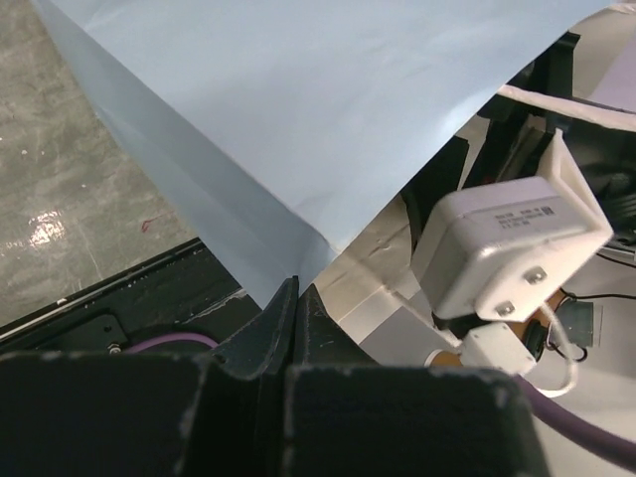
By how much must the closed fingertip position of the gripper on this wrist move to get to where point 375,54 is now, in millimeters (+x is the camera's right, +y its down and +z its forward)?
(29, -90, 1)

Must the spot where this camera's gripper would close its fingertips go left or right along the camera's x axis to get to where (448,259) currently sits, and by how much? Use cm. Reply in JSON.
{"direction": "right", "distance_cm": 4.6}

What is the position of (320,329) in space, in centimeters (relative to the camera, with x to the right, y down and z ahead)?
(0.1, 2.1, 9.4)

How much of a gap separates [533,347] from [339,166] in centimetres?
72.0

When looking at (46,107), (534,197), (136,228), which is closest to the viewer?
(534,197)

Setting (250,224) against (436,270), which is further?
(250,224)

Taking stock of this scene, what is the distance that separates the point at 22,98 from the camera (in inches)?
10.93

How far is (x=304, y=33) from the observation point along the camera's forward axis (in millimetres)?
155

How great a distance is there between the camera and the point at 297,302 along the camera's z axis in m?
0.115

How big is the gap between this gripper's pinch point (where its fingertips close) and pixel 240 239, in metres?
0.039

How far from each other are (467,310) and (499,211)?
0.035 m

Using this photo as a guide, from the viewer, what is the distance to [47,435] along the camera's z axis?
0.030 meters

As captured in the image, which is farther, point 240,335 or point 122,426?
point 240,335

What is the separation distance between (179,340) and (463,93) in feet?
1.143

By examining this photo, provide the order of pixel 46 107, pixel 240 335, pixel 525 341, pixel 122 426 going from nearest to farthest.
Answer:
pixel 122 426, pixel 240 335, pixel 46 107, pixel 525 341

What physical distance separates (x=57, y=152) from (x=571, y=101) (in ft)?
1.101

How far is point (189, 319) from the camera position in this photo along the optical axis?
0.394 m

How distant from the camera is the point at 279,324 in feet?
0.316

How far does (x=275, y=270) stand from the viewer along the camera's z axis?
158 millimetres

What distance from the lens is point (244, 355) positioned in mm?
77

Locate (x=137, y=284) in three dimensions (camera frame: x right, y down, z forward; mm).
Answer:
(-165, 40, 357)

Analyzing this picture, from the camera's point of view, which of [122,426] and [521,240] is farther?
[521,240]

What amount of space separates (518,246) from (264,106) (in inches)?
3.95

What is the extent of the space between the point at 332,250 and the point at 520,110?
0.103 metres

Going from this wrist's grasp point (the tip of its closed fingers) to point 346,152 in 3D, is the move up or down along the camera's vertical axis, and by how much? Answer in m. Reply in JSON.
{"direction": "up", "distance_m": 0.048}

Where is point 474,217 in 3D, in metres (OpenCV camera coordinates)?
(0.046, -0.007, 0.113)

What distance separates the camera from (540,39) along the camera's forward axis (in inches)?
5.77
